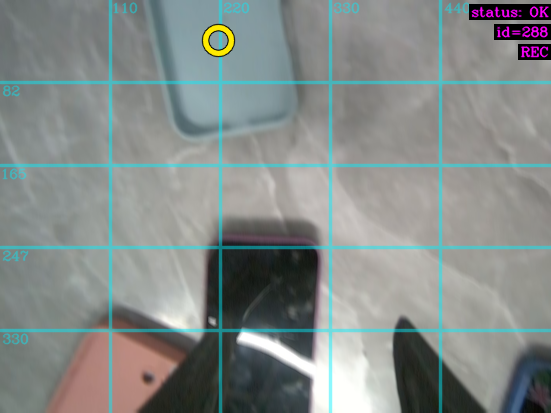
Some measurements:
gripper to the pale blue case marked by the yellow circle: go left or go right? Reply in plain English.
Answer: Left for the pale blue case marked by the yellow circle.
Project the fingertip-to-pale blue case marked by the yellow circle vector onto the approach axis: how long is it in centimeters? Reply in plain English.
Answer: 11.7 cm.
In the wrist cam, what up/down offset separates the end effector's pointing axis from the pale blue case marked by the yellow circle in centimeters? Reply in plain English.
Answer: Jog 9.0 cm up.
